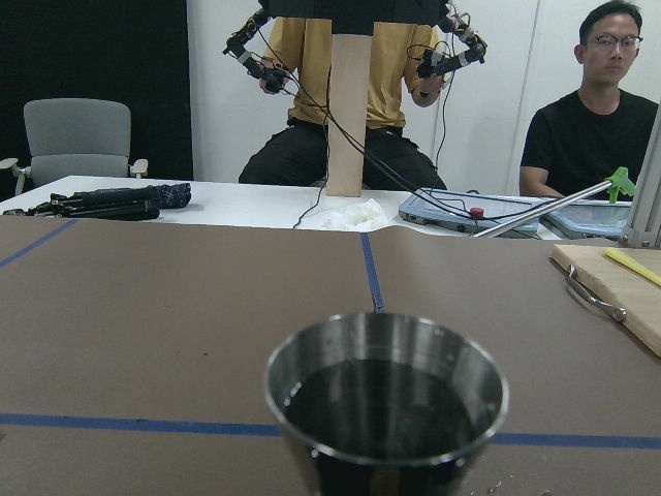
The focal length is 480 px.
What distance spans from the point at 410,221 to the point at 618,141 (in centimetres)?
105.5

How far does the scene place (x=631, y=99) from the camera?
5.520 ft

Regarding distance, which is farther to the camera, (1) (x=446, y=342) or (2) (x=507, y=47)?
(2) (x=507, y=47)

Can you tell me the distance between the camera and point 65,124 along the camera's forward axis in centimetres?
212.3

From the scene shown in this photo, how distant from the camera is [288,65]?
5.412 feet

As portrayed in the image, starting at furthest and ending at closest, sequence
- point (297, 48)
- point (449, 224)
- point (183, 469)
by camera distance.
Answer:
1. point (297, 48)
2. point (449, 224)
3. point (183, 469)

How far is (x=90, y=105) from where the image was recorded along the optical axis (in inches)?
84.00

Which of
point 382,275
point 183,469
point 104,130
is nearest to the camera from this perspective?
point 183,469

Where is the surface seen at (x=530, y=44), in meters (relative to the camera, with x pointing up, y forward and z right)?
(1.008, 2.347, 0.975)

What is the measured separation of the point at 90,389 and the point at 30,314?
14.0 centimetres

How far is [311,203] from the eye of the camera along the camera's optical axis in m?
1.198

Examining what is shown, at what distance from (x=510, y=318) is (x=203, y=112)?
2235mm

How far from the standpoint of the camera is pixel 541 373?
37.3 cm

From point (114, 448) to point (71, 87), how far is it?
91.90 inches

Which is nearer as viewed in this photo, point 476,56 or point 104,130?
point 476,56

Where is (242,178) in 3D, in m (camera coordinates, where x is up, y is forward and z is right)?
(0.215, 1.425, -0.264)

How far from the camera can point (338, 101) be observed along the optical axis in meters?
1.193

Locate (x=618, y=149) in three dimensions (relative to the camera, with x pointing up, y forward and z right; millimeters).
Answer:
(353, 1669, 1000)

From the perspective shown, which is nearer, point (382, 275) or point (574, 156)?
point (382, 275)

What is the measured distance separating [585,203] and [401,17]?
0.636 metres

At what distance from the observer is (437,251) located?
2.032 ft

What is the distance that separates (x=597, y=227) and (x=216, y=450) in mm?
972

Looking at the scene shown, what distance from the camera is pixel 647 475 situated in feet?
0.916
